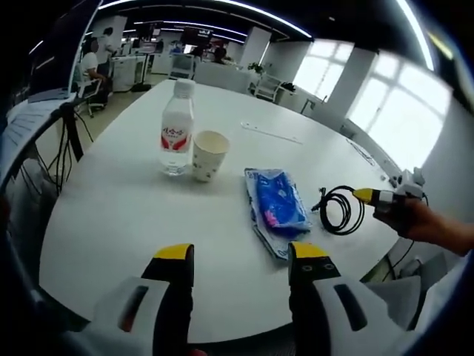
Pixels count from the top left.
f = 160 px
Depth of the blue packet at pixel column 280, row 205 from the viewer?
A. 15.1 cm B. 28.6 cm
B. 28.6 cm
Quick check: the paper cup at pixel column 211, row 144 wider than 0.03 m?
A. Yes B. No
A. Yes
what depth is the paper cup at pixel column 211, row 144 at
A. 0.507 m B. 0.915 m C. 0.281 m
C. 0.281 m
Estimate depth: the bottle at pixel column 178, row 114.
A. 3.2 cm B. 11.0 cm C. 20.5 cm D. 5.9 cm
C. 20.5 cm
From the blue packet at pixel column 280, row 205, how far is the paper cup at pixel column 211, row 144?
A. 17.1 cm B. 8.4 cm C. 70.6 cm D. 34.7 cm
A. 17.1 cm
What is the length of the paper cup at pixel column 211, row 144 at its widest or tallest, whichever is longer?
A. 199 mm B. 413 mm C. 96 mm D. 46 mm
C. 96 mm
